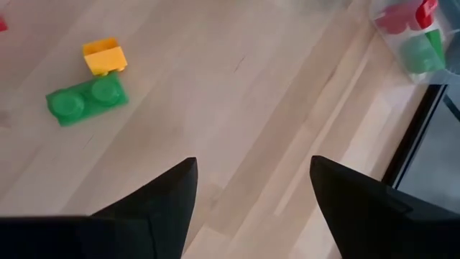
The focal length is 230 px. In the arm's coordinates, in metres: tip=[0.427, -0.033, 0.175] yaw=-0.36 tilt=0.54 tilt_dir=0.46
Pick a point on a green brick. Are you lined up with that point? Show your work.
Green brick: pixel (85, 101)
Spot straight below the gripper: (179, 148)
Error right in the picture ≈ -0.090 m
Error up in the picture ≈ 0.045 m
Picture right, in the arm's axes = (cos(yaw), sin(yaw)) = (cos(-0.36), sin(-0.36)) = (0.936, -0.352)
Picture up, in the arm's axes = (-sin(yaw), cos(yaw)) = (0.352, 0.936)
Move = error right * picture right + error up * picture up = -0.090 * (0.936, -0.352) + 0.045 * (0.352, 0.936) = (-0.068, 0.074) m
Goal = tip + move = (0.427, -0.033) + (-0.068, 0.074) = (0.359, 0.041) m
Length of the move = sqrt((-0.068)^2 + 0.074^2) = 0.100 m
Lined up (within 0.02 m)? 0.100 >= 0.02, so no
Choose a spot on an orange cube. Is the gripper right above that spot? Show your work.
Orange cube: pixel (104, 55)
Spot straight below the gripper: (179, 148)
Error right in the picture ≈ -0.075 m
Error up in the picture ≈ 0.086 m
Picture right, in the arm's axes = (cos(yaw), sin(yaw)) = (cos(-0.36), sin(-0.36)) = (0.936, -0.352)
Picture up, in the arm's axes = (-sin(yaw), cos(yaw)) = (0.352, 0.936)
Move = error right * picture right + error up * picture up = -0.075 * (0.936, -0.352) + 0.086 * (0.352, 0.936) = (-0.040, 0.107) m
Goal = tip + move = (0.427, -0.033) + (-0.040, 0.107) = (0.387, 0.074) m
Length of the move = sqrt((-0.040)^2 + 0.107^2) = 0.114 m
Lined up (within 0.02 m)? 0.114 >= 0.02, so no
